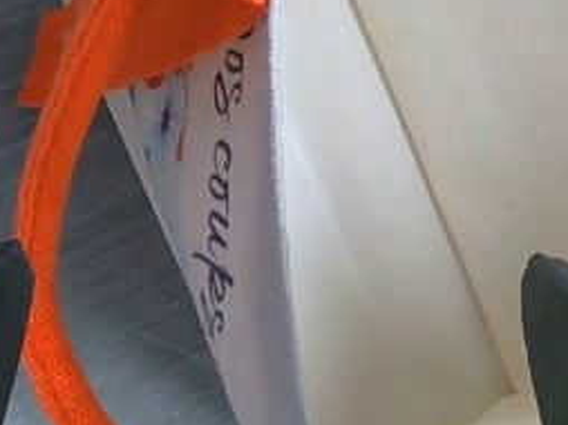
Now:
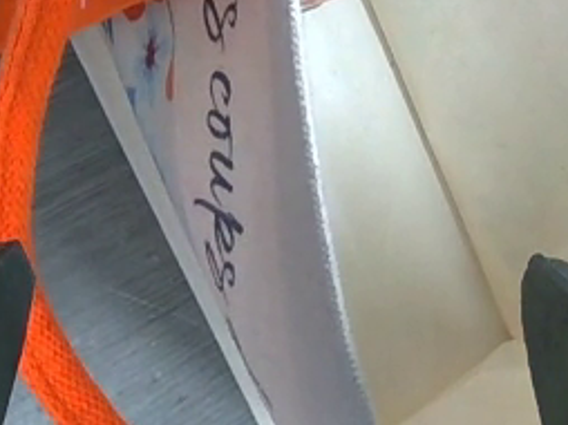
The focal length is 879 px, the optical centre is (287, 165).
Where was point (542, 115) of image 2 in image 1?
[546, 177]
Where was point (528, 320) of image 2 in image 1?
on the gripper
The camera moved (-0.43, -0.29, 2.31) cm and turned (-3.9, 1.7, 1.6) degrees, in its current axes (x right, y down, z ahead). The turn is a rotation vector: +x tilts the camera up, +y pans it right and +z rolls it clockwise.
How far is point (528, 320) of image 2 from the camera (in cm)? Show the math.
Same point in image 1: it moves with the camera, so can't triangulate
Depth by eye ≈ 14.6 cm
